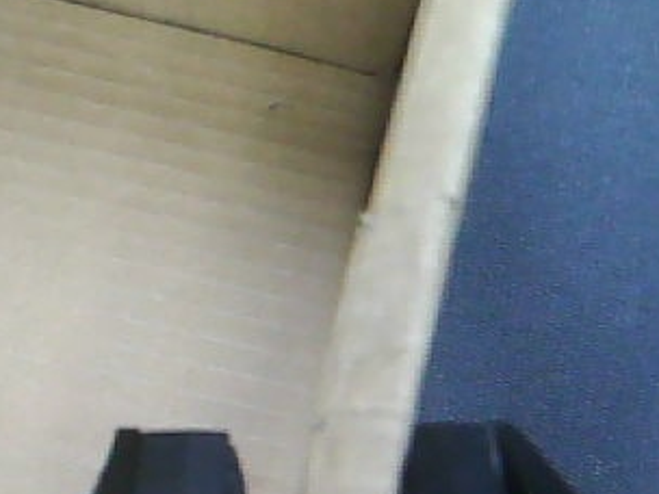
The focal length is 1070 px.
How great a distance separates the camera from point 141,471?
0.099 metres

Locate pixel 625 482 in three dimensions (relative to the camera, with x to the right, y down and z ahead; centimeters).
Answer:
(9.8, 7.8, 36.2)

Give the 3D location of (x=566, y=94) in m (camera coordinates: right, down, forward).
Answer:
(0.088, -0.057, 0.401)

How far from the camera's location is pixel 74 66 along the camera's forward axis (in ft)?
1.041

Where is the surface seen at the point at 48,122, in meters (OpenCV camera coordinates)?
(-0.082, -0.036, 0.311)

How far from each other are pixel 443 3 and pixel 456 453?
0.137ft

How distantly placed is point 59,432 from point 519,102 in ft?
0.669

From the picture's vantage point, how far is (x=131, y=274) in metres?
0.296

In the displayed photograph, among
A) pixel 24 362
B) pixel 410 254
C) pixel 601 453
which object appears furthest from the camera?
pixel 601 453

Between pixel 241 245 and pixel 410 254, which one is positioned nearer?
pixel 410 254

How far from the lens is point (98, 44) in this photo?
32.0 centimetres

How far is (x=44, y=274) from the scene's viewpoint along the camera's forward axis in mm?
294

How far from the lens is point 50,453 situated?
0.284 metres

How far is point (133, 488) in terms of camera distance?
96 millimetres

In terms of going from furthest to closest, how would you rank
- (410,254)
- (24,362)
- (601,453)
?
(601,453)
(24,362)
(410,254)

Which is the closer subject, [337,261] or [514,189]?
[337,261]

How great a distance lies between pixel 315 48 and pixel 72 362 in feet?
0.379

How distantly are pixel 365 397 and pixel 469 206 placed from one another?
0.286 metres

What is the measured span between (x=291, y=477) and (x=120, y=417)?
1.91 inches

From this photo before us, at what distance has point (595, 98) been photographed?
40.4cm

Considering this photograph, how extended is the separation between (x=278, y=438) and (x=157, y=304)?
0.162 ft

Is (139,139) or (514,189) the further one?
(514,189)

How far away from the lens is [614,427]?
1.207ft
